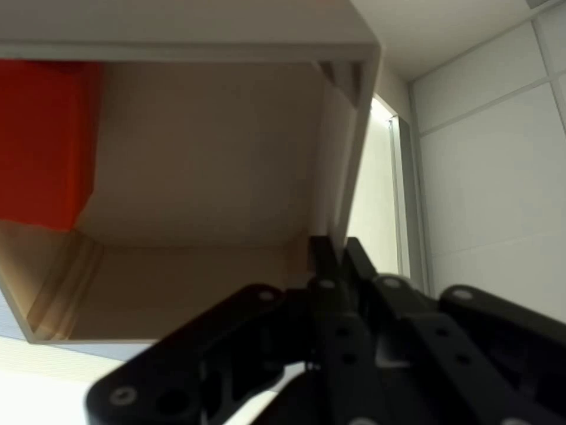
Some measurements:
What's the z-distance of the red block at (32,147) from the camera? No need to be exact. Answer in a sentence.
The z-distance from the camera to the red block at (32,147) is 14 centimeters.
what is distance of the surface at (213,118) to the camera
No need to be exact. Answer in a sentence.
The range from the camera to the surface at (213,118) is 20 centimeters.
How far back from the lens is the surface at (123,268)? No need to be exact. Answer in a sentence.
The camera sees the surface at (123,268) at a depth of 22 centimeters.
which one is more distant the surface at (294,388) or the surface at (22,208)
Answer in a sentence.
Checking the surface at (294,388) against the surface at (22,208), the farther from the camera turns out to be the surface at (22,208).
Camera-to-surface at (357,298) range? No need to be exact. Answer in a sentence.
The surface at (357,298) appears at a camera distance of 14 centimeters.
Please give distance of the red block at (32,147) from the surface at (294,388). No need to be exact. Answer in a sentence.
Measured point to point, the red block at (32,147) and the surface at (294,388) are 12 centimeters apart.
